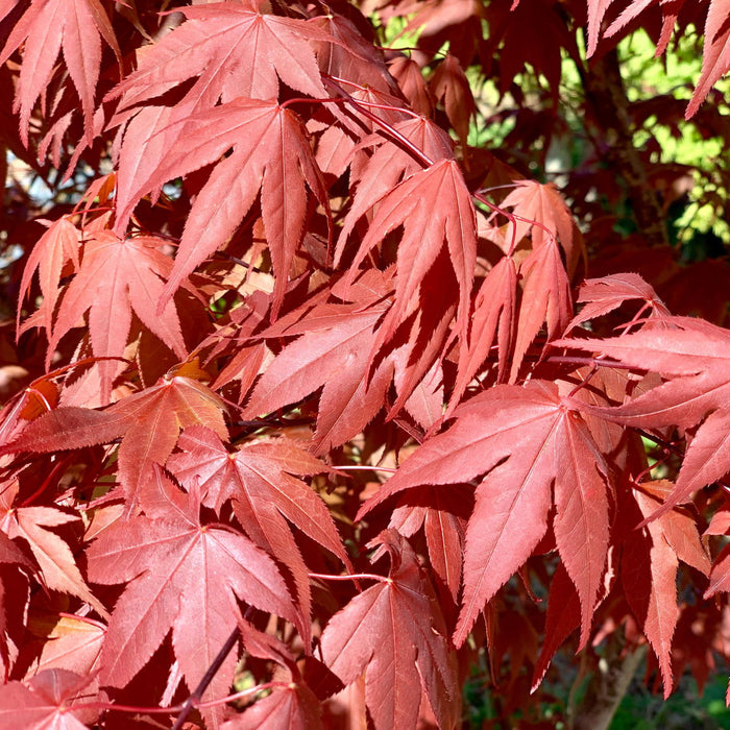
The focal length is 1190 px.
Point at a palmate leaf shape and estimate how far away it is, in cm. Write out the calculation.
Pixel: (518, 489)
Opposite edges: (485, 391), (585, 633)
Size in the image = √((585 − 485)² + (633 − 391)²) = 262 px
True size ≈ 7.5 cm
Distance = focal length × true size / size in the image = 1190 × 7.5 / 262 = 34.1 cm
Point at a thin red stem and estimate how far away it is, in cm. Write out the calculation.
Pixel: (348, 577)
Opposite edges: (307, 574), (389, 579)
Size in the image = √((389 − 307)² + (579 − 574)²) = 82 px
True size ≈ 2.5 cm
Distance = focal length × true size / size in the image = 1190 × 2.5 / 82 = 36.3 cm
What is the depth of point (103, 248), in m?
0.419
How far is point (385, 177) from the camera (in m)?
0.390
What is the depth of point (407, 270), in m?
0.348
